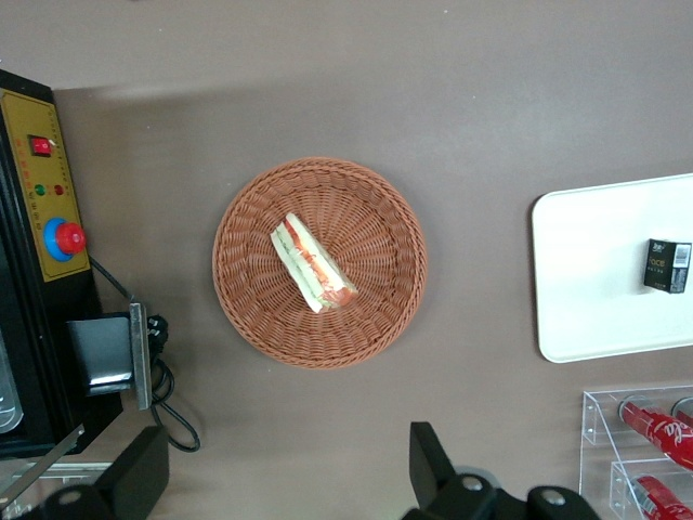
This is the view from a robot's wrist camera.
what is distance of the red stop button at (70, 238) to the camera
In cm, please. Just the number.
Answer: 55.8
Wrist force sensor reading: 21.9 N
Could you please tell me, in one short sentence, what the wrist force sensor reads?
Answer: The wrist force sensor reads 21.9 N.
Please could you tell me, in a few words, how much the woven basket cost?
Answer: Sorry, the photo can't tell me.
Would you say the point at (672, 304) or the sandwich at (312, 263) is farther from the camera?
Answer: point at (672, 304)
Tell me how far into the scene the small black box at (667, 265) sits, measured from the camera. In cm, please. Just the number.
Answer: 59.1
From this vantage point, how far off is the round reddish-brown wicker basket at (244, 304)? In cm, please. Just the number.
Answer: 60.5
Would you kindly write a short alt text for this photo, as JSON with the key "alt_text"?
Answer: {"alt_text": "View from above of a wrapped sandwich-like item in a round wicker basket, with a control panel on the left and a white tray and red drinks containers on the right."}
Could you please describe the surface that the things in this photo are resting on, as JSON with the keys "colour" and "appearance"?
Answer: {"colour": "grey", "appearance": "plain and smooth"}
